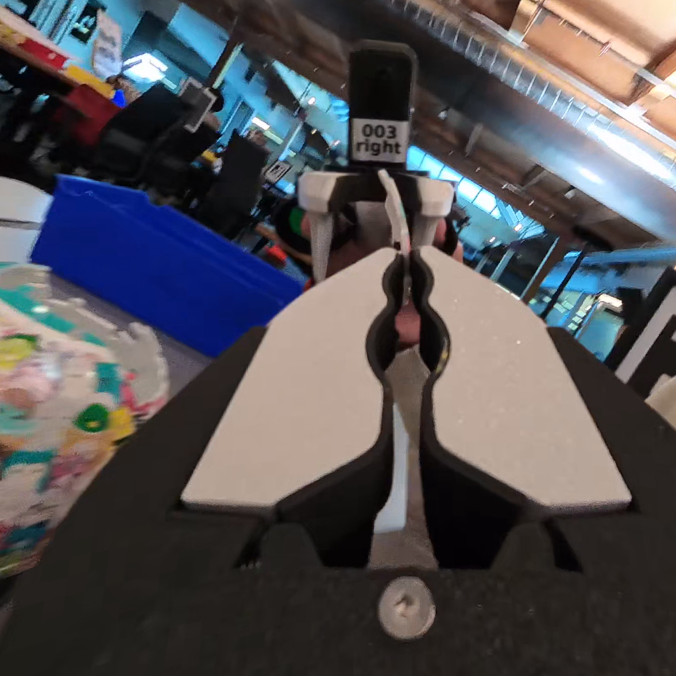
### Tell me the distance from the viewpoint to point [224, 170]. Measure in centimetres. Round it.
218 cm.

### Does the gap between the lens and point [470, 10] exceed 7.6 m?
No.

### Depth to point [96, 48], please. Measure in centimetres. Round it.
365 cm.

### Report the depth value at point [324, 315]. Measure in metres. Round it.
0.10 m.

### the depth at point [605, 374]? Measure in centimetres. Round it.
8 cm.

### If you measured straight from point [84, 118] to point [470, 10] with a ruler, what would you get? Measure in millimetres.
3238 mm.

